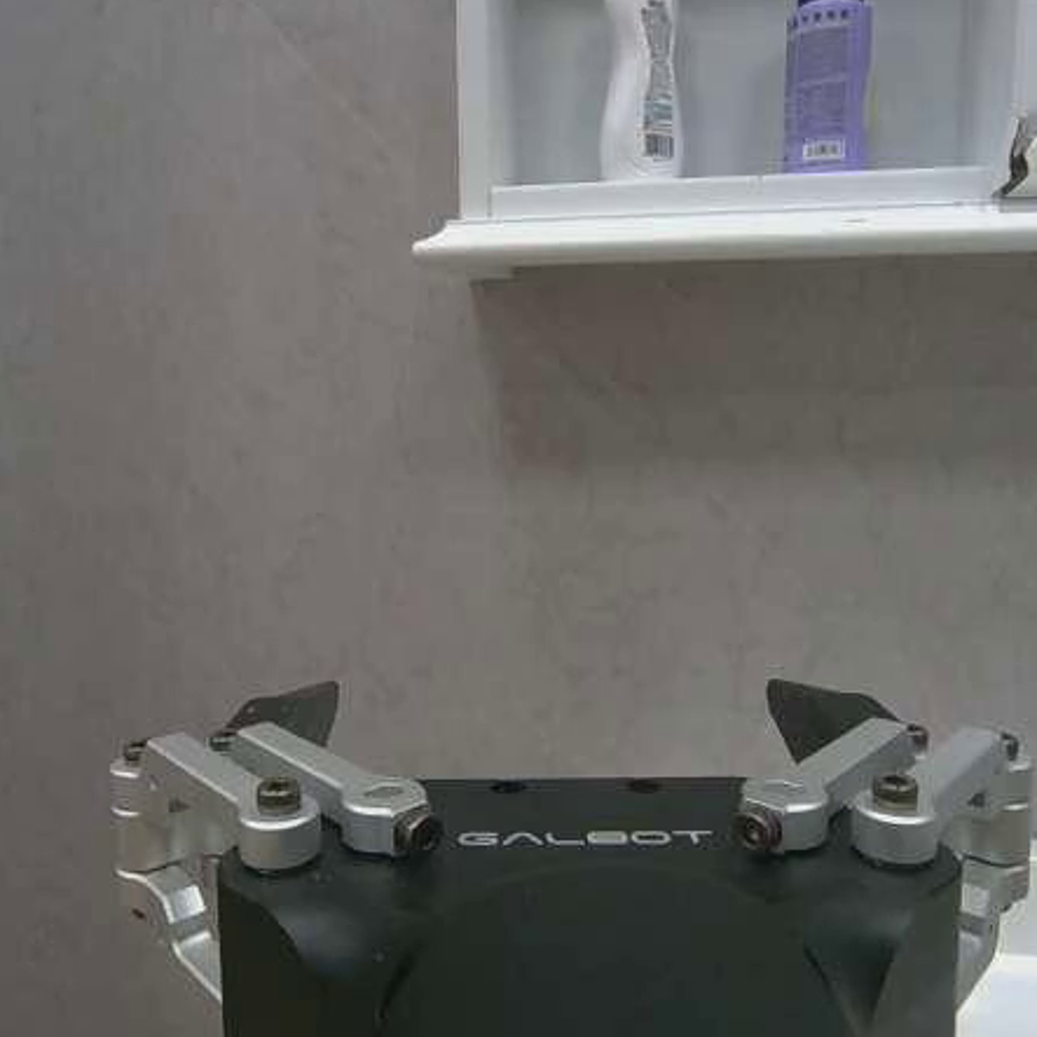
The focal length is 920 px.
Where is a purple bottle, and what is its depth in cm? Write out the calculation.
Pixel: (827, 64)
Edge pixels: (787, 57), (869, 60)
Apparent span = √((869 − 787)² + (60 − 57)²) = 82 px
True span ≈ 4.1 cm
Depth = focal length × true span / apparent span = 920 × 4.1 / 82 = 46.0 cm
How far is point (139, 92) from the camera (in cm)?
62.2
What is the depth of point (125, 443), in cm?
66.1
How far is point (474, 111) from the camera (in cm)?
49.1
